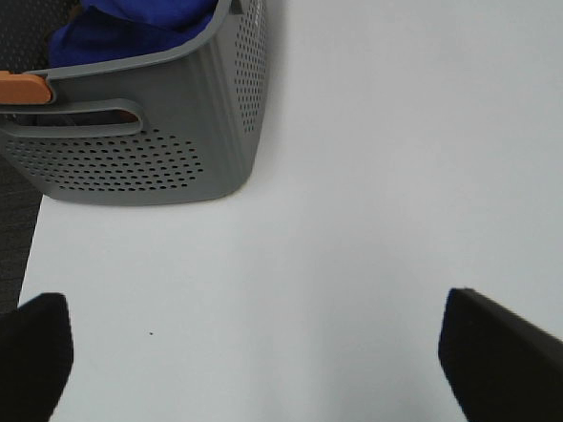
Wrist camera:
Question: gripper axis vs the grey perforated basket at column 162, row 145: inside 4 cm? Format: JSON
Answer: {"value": false}

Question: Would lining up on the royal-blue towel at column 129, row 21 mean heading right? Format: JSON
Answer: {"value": false}

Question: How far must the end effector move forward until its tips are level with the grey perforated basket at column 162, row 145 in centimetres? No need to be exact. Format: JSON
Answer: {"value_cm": 28}

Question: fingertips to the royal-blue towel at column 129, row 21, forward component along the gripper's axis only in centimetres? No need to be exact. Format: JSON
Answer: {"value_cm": 41}

